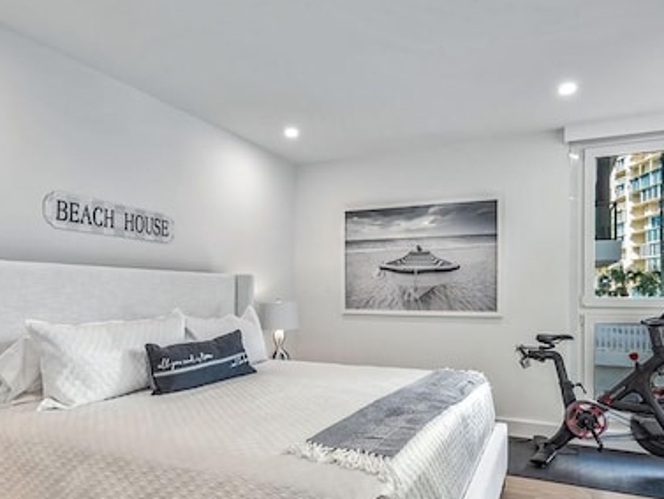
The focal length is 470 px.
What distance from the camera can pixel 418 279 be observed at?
4.38 m

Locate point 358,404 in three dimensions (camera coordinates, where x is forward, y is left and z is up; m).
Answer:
(2.13, -0.12, -0.72)

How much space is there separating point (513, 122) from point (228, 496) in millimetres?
3422

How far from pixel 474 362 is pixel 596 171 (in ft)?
6.13

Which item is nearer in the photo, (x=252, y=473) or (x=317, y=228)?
(x=252, y=473)

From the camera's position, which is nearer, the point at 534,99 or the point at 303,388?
the point at 303,388

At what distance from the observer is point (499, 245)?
4053mm

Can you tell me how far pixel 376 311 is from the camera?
4507 mm

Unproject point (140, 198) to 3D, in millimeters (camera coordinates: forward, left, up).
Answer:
(3248, 1253, 318)

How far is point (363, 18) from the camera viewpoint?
2.41m

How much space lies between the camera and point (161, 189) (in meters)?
3.41

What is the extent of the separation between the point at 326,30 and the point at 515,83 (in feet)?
4.31

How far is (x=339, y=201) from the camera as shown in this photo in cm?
479

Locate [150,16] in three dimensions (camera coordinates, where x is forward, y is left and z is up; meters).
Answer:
(2.46, 0.86, 1.10)

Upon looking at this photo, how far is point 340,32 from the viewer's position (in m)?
2.54

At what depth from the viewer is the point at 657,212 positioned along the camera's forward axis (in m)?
3.65

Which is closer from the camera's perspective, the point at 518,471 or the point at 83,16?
the point at 83,16

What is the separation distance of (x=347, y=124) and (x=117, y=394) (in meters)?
2.57

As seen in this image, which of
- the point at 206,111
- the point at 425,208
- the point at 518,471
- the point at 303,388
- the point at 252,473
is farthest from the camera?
the point at 425,208

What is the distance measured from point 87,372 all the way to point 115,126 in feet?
5.33

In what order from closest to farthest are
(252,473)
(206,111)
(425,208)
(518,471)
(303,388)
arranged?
(252,473) → (303,388) → (518,471) → (206,111) → (425,208)

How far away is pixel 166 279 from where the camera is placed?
3.22 metres

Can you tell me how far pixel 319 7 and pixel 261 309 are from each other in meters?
2.45
